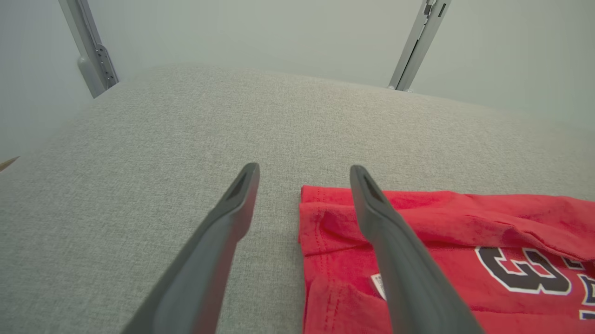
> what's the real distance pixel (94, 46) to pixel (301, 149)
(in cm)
88.2 centimetres
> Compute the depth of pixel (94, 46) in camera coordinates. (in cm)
70.3 centimetres
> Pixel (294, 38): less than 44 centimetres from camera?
no
